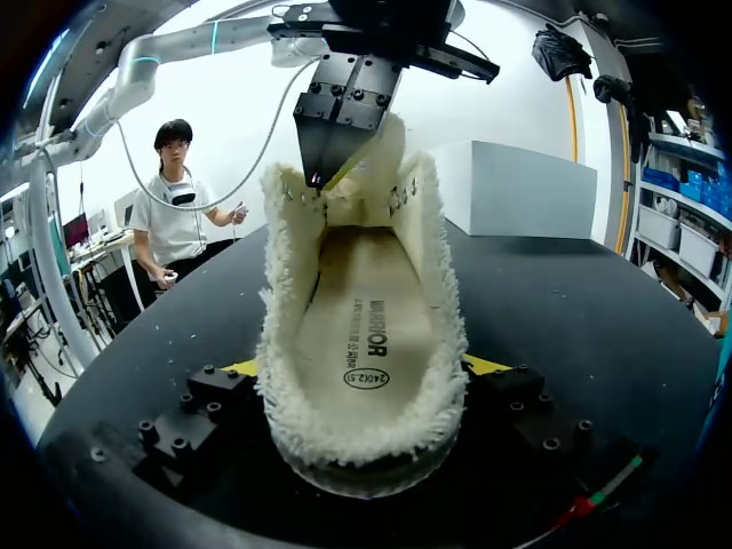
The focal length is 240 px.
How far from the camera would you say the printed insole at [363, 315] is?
Approximately 12.7 centimeters.

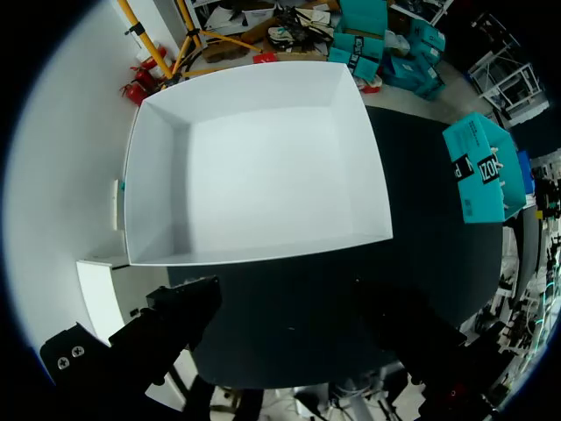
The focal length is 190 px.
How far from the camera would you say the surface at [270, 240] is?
Approximately 34.2 centimeters.

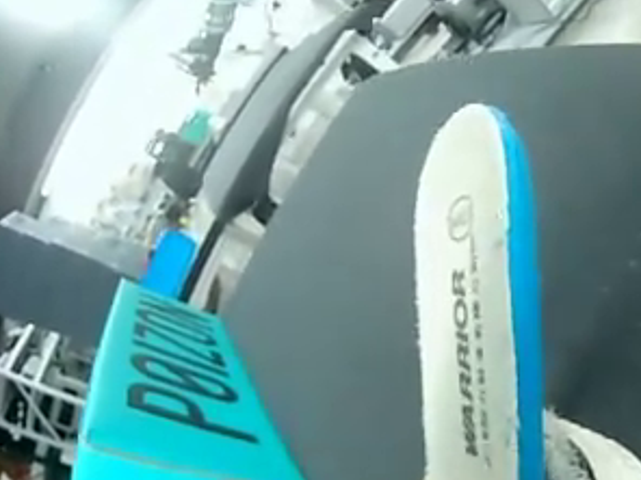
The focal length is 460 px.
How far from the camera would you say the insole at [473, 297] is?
Approximately 10.8 centimeters.

